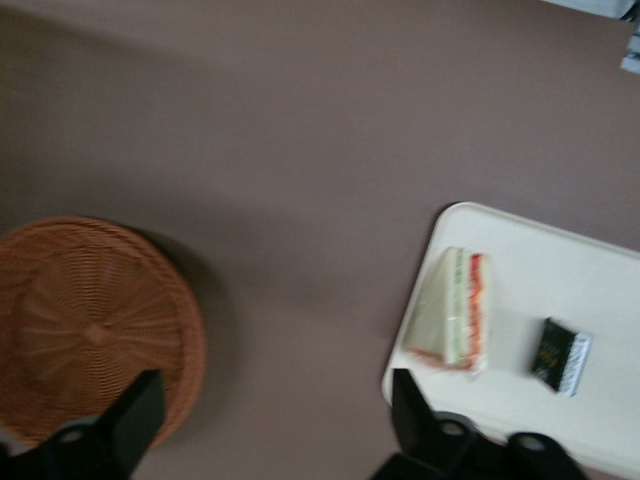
Query: Can you estimate how far pixel (254,203) is from the basket at (90,320) (centimeters)?
Result: 25.5 centimeters
Query: camera to pixel (135,225) distance pls
Measure in centimeters.
Result: 47.7 centimeters
Query: Please tell me the depth of the basket at (90,320) as seen from the camera. Measure in centimeters.
Result: 48.3 centimeters
Query: From where this photo was taken, how far away is pixel (337,68) (centimeters)?
Result: 44.6 centimeters
Query: More than 30 centimeters between the camera and pixel (226,60)?
Result: yes
Query: distance from camera to pixel (67,19) (centimeters)?
Result: 45.5 centimeters
Query: Report the depth value at pixel (254,203). Measure in centimeters.
Result: 46.8 centimeters
Query: From the camera, how far is pixel (355,439) (centimeters)?
Result: 49.7 centimeters
